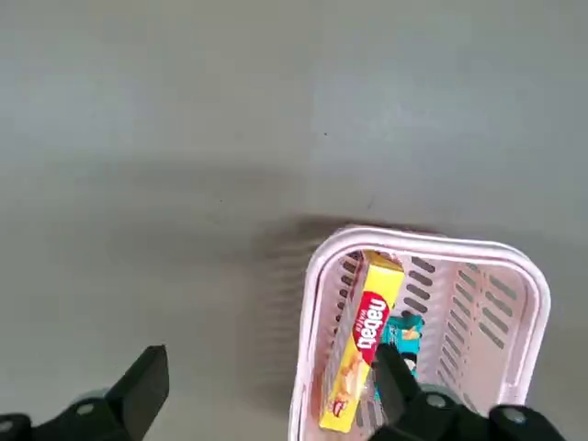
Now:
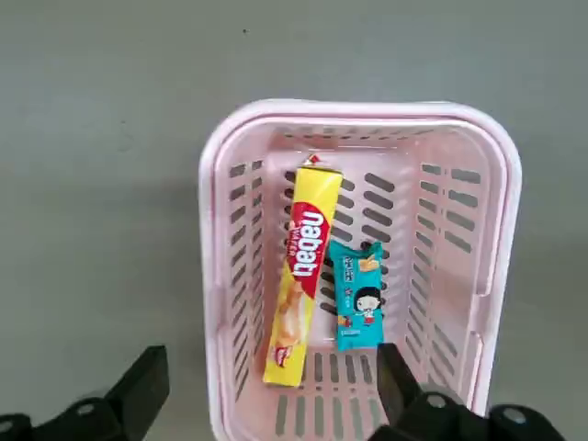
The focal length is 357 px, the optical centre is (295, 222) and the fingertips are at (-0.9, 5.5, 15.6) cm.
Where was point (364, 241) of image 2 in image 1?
[404, 310]
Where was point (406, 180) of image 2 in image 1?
[446, 265]
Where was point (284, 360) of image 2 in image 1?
[340, 411]
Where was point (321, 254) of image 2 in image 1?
[380, 332]
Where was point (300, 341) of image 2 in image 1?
[355, 398]
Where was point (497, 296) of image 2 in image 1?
[523, 387]
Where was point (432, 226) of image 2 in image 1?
[467, 312]
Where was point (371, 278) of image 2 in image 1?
[411, 345]
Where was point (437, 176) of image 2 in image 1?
[476, 274]
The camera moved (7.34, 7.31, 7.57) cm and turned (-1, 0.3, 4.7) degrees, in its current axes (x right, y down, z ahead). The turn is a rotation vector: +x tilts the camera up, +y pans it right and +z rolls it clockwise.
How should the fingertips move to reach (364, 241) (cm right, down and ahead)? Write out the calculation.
In image 1: (404, 310)
Lens distortion: small
With the camera's turn undone = (404, 310) rotated by (1, -0.3, -4.7) degrees = (408, 294)
Disparity in y = 294 − 241 = 53 px
Pixels from centre = 294 − 222 = 72 px
Depth = (focal length × move down − pixels from centre × move ahead) / disparity = (357 × 7.31 − 72 × 7.57) / 53 = (2609.67 − 545.04) / 53 = 2064.63 / 53 = 39.0 cm
Right of the camera = (x − centre x) × depth / focal length = (364 − 295) × 39.0 / 357 = 7.5 cm
Down from the camera = (y − centre y) × depth / focal length = (241 − 222) × 39.0 / 357 = 2.1 cm
Offset = (right, down, depth) − fingertips = (7.5, 2.1, 39.0) − (-0.9, 5.5, 15.6) = (8.4, -3.4, 23.4) cm
Between the fingers? no
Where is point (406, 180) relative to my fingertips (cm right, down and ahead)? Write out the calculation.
In image 1: (446, 265)
Lens distortion: small
With the camera's turn undone = (446, 265) rotated by (1, -0.3, -4.7) degrees = (446, 246)
Disparity in y = 246 − 180 = 66 px
Pixels from centre = 246 − 222 = 24 px
Depth = (focal length × move down − pixels from centre × move ahead) / disparity = (357 × 7.31 − 24 × 7.57) / 66 = (2609.67 − 181.68) / 66 = 2427.99 / 66 = 36.8 cm
Right of the camera = (x − centre x) × depth / focal length = (406 − 295) × 36.8 / 357 = 11.4 cm
Down from the camera = (y − centre y) × depth / focal length = (180 − 222) × 36.8 / 357 = -4.3 cm
Offset = (right, down, depth) − fingertips = (11.4, -4.3, 36.8) − (-0.9, 5.5, 15.6) = (12.3, -9.8, 21.2) cm
Between the fingers? no
